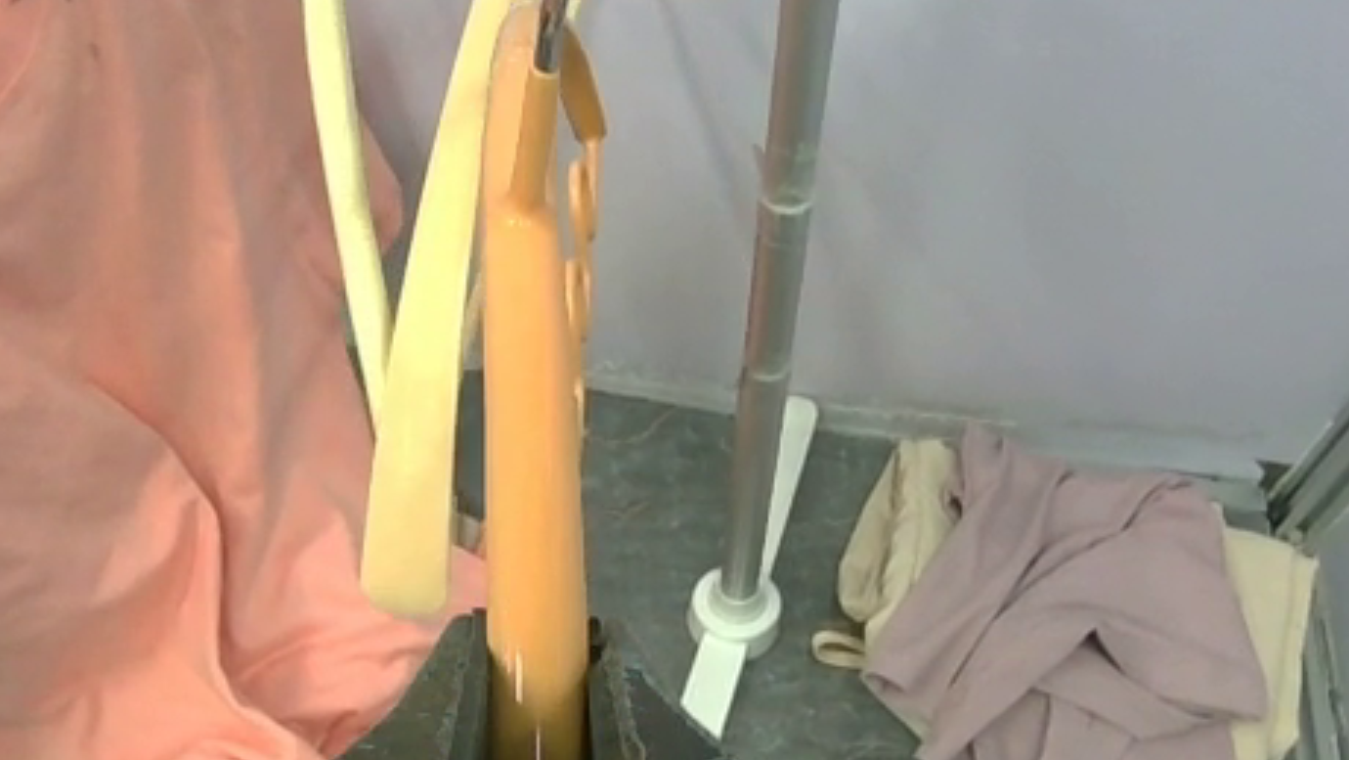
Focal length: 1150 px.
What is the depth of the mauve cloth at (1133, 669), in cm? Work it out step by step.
True size ≈ 21.4 cm
Opposite edges: (898, 608), (1264, 704)
Size in the image = √((1264 − 898)² + (704 − 608)²) = 378 px
Distance from the camera = focal length × true size ÷ size in the image = 1150 × 21.4 ÷ 378 = 65.1 cm
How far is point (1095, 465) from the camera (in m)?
0.811
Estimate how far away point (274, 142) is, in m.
0.621
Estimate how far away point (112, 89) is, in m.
0.524
